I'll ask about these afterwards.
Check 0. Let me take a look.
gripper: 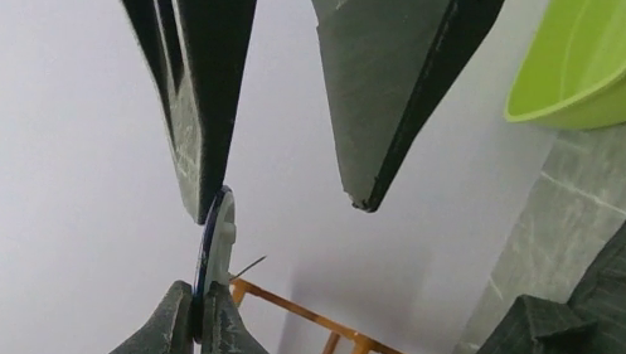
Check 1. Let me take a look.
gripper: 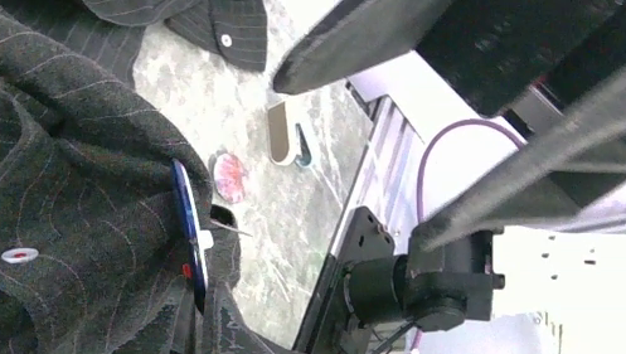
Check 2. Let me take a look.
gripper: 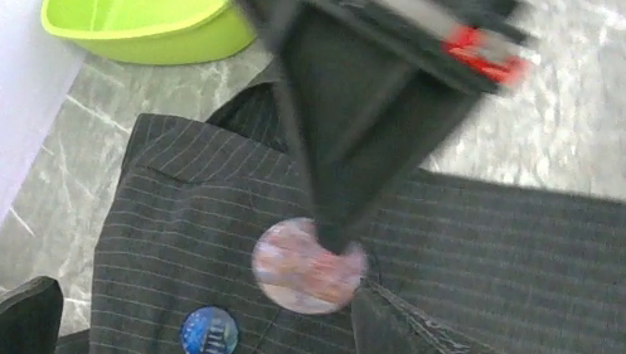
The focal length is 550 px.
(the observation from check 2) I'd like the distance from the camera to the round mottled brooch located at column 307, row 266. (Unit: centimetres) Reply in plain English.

It's 21.7 cm away.

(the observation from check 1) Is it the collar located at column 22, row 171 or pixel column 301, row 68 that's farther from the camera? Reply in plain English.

That would be the collar located at column 22, row 171.

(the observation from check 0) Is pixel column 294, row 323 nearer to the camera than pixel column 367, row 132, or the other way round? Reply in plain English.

Pixel column 367, row 132, I think.

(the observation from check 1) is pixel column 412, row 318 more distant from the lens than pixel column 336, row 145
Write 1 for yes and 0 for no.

0

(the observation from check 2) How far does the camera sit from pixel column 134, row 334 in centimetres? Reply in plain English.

About 37.3 cm from the camera.

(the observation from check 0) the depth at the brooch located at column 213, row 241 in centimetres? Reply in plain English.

Approximately 13.8 cm.

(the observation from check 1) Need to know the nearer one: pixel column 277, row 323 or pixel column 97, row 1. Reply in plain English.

Pixel column 97, row 1, I think.

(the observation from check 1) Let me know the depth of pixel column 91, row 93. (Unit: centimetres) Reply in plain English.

18.7 cm.

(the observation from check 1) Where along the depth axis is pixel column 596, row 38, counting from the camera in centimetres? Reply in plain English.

Somewhere near 18.2 cm.

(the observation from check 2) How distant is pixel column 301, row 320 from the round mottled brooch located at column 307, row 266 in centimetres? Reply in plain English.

Close to 18.5 cm.

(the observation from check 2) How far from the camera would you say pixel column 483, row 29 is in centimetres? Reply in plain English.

15.1 cm from the camera.

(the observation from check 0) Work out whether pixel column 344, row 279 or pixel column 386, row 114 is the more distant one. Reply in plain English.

It's pixel column 344, row 279.

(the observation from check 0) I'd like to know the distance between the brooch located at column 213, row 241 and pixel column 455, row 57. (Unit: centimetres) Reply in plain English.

My estimate is 8.8 cm.

